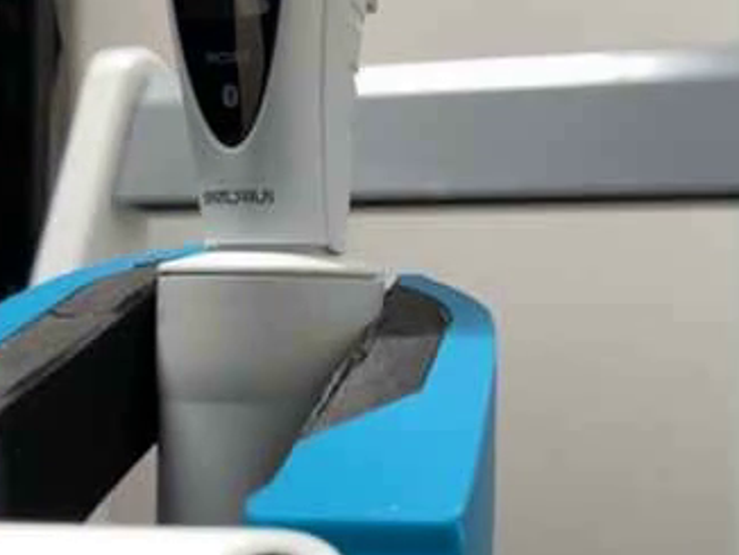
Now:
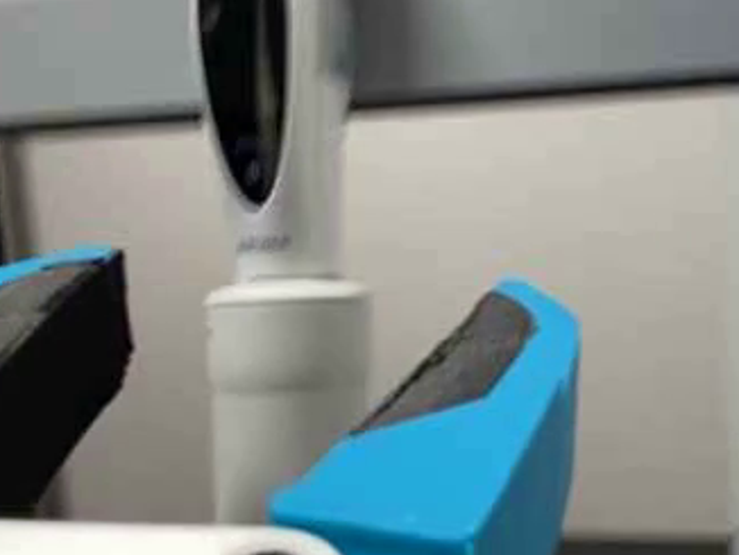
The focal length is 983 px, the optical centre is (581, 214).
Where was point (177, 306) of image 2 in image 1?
hidden
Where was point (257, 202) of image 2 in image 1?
moved
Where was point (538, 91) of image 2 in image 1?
[619, 197]
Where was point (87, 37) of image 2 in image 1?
hidden
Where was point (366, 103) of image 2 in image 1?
[482, 199]
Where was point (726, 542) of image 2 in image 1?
out of view
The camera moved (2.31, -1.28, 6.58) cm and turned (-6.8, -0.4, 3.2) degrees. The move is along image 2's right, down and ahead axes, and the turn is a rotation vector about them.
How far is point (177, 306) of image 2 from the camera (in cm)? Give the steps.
Same point in image 1: hidden, so can't triangulate
Depth ≈ 93.5 cm
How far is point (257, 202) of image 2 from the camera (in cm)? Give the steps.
Same point in image 1: it moved, so can't triangulate
Depth ≈ 22.5 cm
